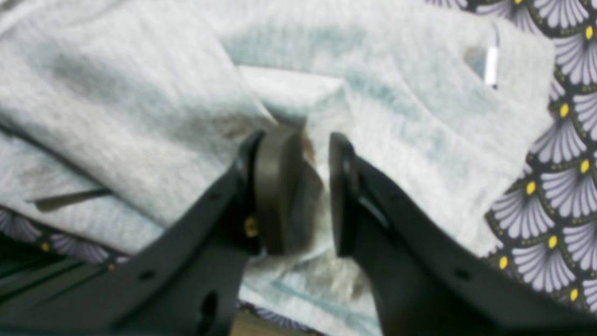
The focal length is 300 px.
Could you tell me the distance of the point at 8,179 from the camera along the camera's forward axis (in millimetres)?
145

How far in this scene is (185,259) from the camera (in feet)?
0.206

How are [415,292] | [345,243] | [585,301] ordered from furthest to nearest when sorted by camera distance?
1. [585,301]
2. [345,243]
3. [415,292]

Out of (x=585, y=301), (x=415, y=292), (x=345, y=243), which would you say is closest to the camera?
(x=415, y=292)

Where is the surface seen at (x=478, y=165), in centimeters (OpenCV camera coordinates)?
(7.9, -0.1, 12.7)

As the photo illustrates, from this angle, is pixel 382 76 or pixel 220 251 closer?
pixel 220 251

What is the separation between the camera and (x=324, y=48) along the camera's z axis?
11.9cm

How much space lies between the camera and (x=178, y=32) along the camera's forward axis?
0.120 m

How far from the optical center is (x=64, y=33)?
125 millimetres

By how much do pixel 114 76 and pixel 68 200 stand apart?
0.065m

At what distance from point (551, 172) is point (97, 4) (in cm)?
21.5

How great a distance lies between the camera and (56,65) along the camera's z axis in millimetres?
127

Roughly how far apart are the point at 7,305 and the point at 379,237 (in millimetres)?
347

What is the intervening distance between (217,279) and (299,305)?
7.3 cm

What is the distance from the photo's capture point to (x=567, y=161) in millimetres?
134

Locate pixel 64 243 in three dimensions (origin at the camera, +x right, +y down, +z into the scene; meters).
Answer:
(-0.118, 0.038, 0.151)

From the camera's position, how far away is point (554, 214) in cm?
13.6

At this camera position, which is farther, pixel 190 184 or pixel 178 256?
pixel 190 184

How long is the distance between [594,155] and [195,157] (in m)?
0.184

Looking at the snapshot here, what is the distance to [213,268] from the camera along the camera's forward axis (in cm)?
7.3

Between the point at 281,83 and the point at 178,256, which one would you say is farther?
the point at 281,83

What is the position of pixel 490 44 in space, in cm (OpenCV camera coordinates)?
(7.5, -4.8, 11.4)

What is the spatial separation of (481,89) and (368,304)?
0.339 ft
